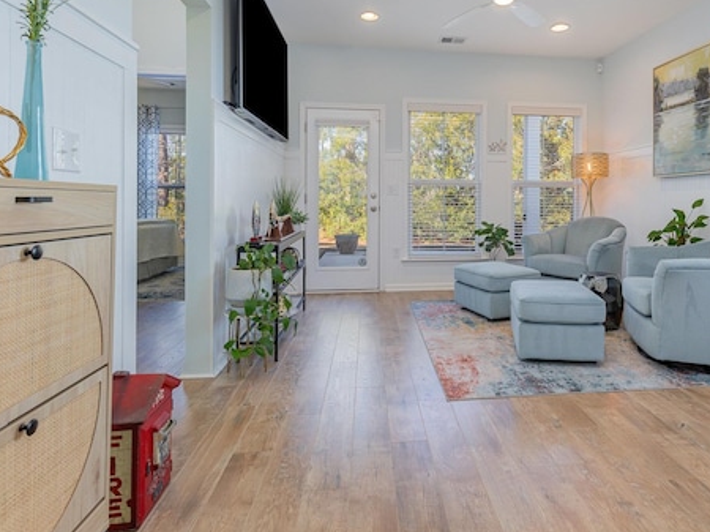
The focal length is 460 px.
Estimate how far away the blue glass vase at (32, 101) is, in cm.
106.3
